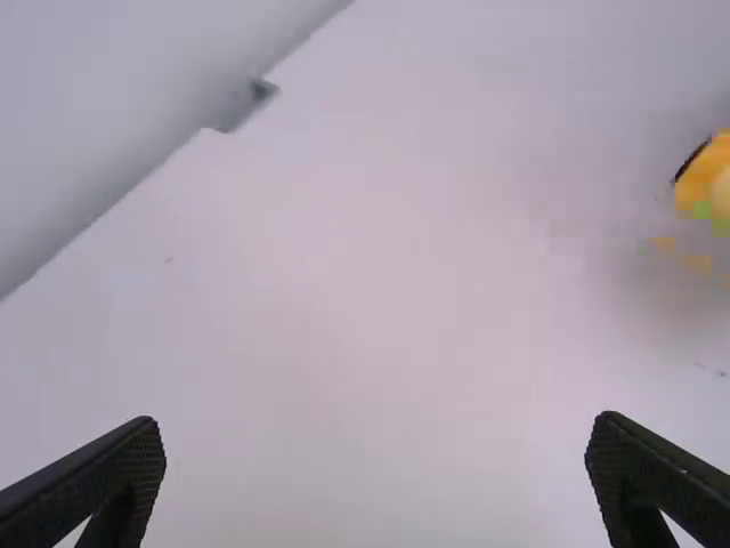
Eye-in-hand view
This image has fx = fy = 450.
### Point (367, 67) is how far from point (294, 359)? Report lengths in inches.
Point (294, 359) and point (367, 67) sit about 10.5 in from each other.

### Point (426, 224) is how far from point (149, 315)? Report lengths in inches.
Point (149, 315) and point (426, 224) sit about 7.6 in from each other.

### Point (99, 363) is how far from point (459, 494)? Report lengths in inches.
Point (459, 494) and point (99, 363) sit about 9.2 in from each other.

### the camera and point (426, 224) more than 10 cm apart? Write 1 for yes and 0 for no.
1

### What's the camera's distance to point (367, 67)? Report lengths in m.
Along the camera's viewing axis, point (367, 67) is 0.386 m out.

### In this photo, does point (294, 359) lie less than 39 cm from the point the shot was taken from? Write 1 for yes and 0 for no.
1

